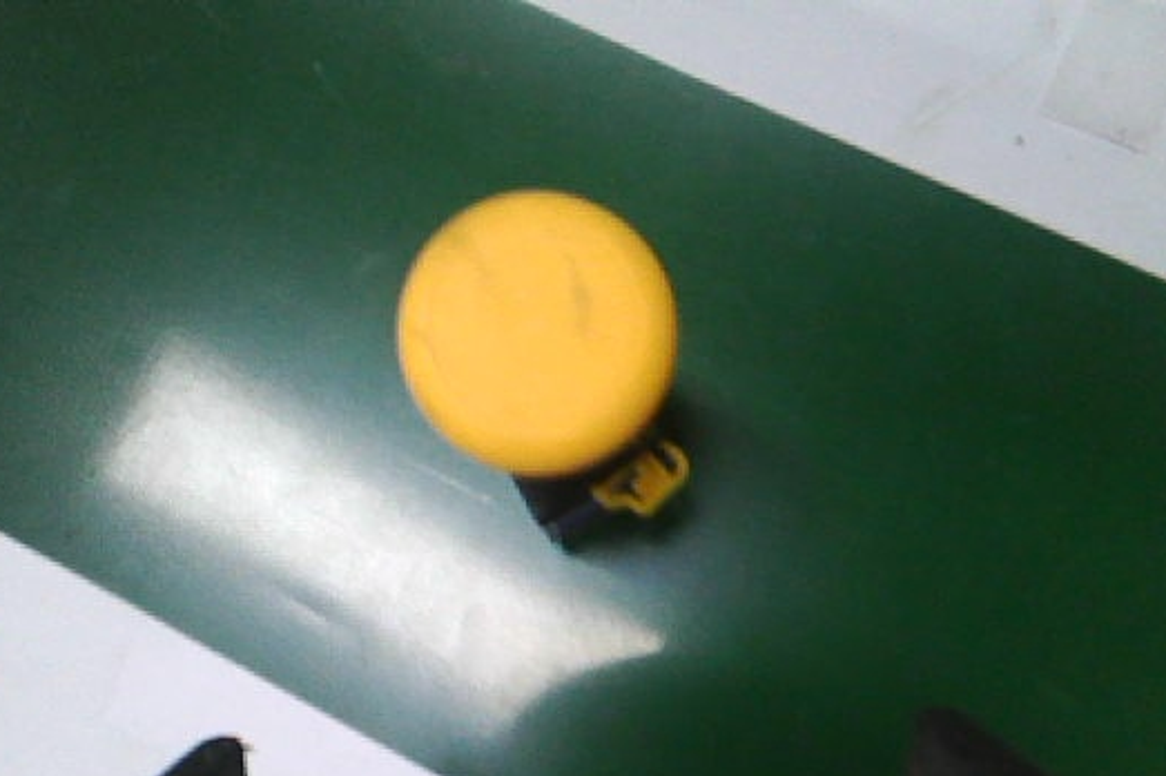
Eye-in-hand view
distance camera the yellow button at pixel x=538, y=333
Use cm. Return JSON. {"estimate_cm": 13.5}
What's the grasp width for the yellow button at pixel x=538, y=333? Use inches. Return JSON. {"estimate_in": 1.4}
